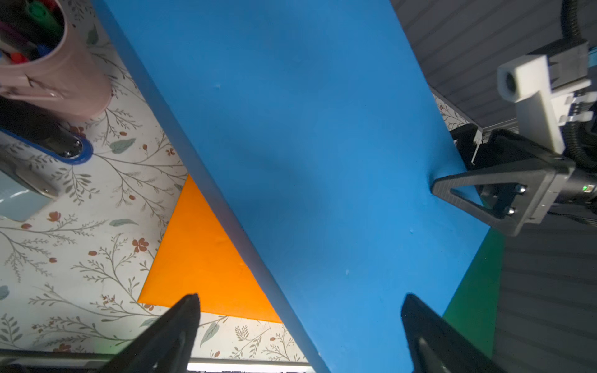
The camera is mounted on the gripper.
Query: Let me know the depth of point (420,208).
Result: 20.6 centimeters
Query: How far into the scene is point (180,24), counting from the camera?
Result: 12.5 centimeters
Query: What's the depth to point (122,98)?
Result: 30.6 centimeters
